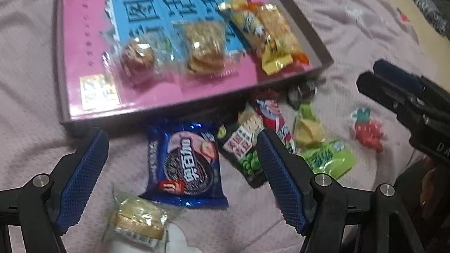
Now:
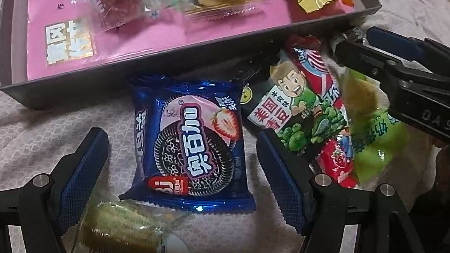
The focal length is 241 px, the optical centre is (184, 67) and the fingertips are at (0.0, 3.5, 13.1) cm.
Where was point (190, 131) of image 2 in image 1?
[185, 153]
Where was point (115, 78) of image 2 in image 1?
[135, 120]
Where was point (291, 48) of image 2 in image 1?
[254, 100]
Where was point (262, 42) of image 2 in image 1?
[234, 97]
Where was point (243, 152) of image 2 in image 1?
[219, 168]
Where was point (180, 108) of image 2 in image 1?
[179, 139]
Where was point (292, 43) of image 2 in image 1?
[256, 96]
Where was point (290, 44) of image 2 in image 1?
[254, 97]
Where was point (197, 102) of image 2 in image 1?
[190, 136]
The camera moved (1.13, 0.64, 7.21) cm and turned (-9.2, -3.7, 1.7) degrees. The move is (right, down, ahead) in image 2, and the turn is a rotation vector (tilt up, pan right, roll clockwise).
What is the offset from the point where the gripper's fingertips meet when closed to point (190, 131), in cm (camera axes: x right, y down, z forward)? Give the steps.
Same point in image 1: (185, 153)
Lens distortion: too large to triangulate
Depth: about 11.2 cm
Right of the camera = (x - centre x) * depth / focal length = (190 - 184) * 11.2 / 241 = 0.3 cm
Down from the camera = (y - centre y) * depth / focal length = (131 - 67) * 11.2 / 241 = 3.0 cm
From the fingertips = (right, down, depth) - fingertips = (0.3, 3.0, 11.2) - (0.0, 3.5, 13.1) = (0.3, -0.5, -1.9) cm
Between the fingers? yes
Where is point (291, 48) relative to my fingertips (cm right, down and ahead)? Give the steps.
Same point in image 1: (254, 100)
Lens distortion: too large to triangulate
Depth: about 14.7 cm
Right of the camera: about 7.0 cm
Down from the camera: about -1.3 cm
From the fingertips = (right, down, depth) - fingertips = (7.0, -1.3, 14.7) - (0.0, 3.5, 13.1) = (7.0, -4.8, 1.6) cm
Between the fingers? no
